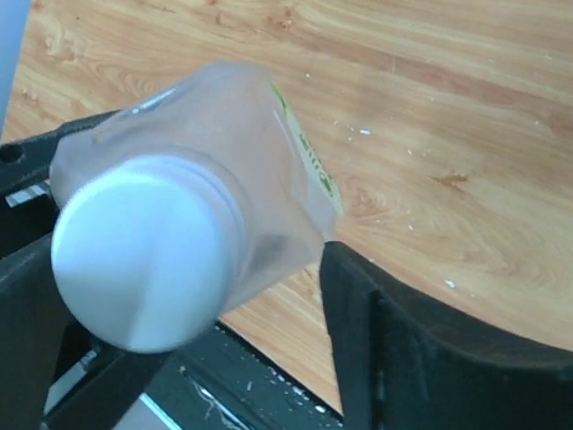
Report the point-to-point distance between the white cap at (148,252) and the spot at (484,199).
31.3 centimetres.
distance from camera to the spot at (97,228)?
10.3 centimetres.
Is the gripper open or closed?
The gripper is open, with its dark fingers spread apart.
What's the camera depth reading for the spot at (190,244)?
10.4 centimetres.
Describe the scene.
A translucent container with a round white cap is seen close up, near dark gripper parts. Behind it is a light wood-grain surface scattered with small pale specks. Some dark equipment is visible along the lower left.
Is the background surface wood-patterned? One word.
Yes
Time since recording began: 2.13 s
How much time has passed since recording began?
2.13 s
